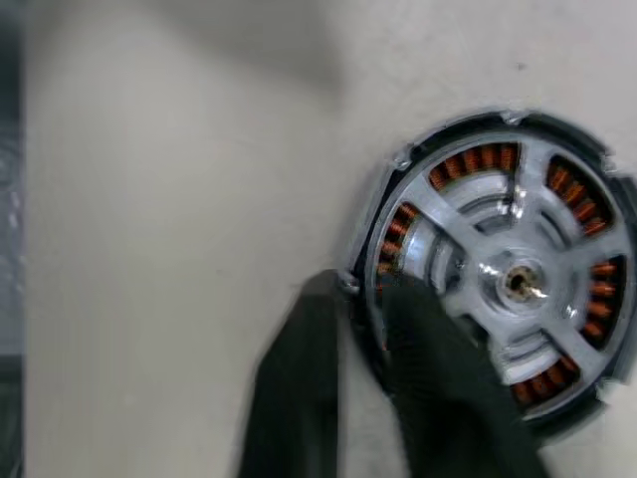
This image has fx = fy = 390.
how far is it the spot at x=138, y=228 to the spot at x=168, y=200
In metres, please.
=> 0.012 meters
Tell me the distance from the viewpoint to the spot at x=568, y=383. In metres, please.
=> 0.109 meters
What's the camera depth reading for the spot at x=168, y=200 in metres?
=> 0.120 meters
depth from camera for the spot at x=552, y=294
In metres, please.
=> 0.106 meters
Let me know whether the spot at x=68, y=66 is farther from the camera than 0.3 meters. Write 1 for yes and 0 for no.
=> 0
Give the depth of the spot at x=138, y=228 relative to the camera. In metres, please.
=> 0.118 meters
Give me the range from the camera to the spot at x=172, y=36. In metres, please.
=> 0.119 meters
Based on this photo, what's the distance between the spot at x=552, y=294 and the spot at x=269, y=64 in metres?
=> 0.107 meters
